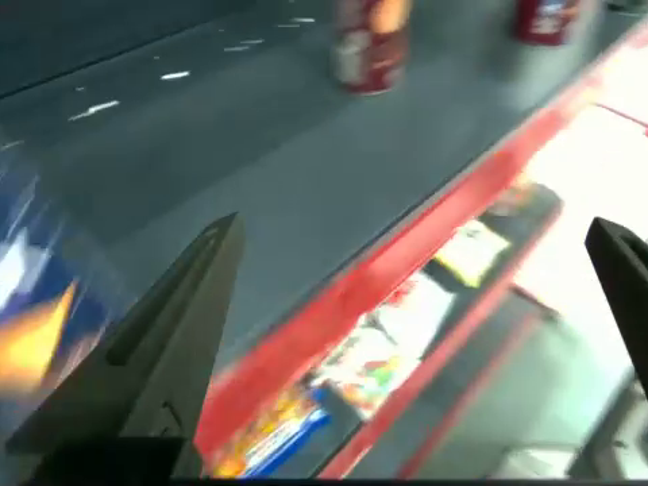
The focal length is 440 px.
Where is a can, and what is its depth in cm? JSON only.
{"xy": [543, 24], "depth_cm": 45.3}
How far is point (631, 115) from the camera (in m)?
0.82
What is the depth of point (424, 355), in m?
0.70
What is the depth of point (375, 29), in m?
0.39
